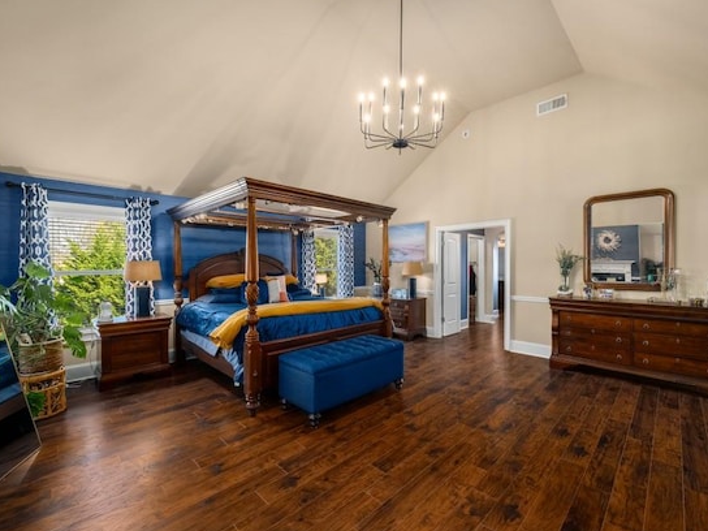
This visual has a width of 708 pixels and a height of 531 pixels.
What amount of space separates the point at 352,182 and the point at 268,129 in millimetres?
2012

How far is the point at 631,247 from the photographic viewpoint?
396 centimetres

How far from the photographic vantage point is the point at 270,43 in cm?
331

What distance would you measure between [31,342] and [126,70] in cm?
267

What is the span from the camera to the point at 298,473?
2168 mm

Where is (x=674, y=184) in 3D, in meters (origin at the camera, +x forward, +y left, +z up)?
(3.70, -3.80, 0.96)

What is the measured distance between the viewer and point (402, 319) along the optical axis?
5.92 metres

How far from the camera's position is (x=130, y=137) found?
146 inches

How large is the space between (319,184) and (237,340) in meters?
3.28

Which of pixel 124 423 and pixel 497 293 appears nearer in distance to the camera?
pixel 124 423

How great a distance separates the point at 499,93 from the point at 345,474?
5334 millimetres

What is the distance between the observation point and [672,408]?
303 centimetres

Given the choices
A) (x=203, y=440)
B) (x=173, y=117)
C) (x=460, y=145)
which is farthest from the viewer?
(x=460, y=145)

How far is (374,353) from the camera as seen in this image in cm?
322

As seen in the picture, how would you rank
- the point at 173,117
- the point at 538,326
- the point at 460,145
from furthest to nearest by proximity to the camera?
the point at 460,145 > the point at 538,326 > the point at 173,117

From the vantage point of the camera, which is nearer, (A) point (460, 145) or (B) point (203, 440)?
(B) point (203, 440)

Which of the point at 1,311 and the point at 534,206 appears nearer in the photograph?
the point at 1,311

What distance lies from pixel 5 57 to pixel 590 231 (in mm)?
6309

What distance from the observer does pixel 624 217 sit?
13.2ft

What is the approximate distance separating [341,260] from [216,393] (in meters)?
3.74

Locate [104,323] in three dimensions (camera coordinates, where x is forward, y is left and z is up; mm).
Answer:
(3740, 2822, -657)

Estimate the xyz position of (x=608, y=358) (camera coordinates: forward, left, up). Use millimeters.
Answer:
(3813, -3080, -1122)

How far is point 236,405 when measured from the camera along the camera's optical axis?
127 inches
